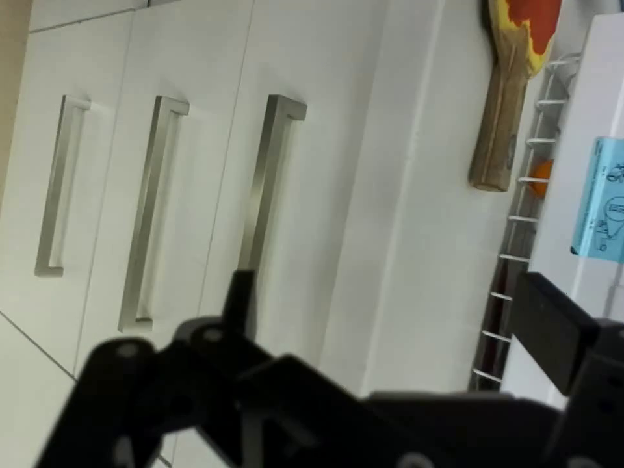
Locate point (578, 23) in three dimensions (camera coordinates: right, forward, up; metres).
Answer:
(0.267, 0.492, 0.212)

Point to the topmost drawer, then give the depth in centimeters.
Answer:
[329, 130], 36.4 centimeters

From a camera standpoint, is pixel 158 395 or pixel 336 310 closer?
pixel 158 395

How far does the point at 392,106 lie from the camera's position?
303mm

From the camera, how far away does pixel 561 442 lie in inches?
2.96

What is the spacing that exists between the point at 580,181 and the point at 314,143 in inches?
8.56

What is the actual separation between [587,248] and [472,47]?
183 mm

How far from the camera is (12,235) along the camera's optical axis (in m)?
0.812

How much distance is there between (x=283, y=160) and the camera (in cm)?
38.2

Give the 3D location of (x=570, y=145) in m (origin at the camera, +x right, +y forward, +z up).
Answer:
(0.213, 0.404, 0.073)

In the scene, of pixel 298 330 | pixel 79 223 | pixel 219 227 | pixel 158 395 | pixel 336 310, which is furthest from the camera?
pixel 79 223

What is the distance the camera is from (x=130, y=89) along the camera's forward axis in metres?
0.580

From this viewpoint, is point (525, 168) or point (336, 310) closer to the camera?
point (336, 310)

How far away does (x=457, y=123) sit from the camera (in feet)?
1.095

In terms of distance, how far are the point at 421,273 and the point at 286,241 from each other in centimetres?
10.8

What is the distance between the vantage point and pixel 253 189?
369 mm

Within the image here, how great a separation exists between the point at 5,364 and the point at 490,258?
0.800 m

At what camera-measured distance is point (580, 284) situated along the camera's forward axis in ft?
1.254
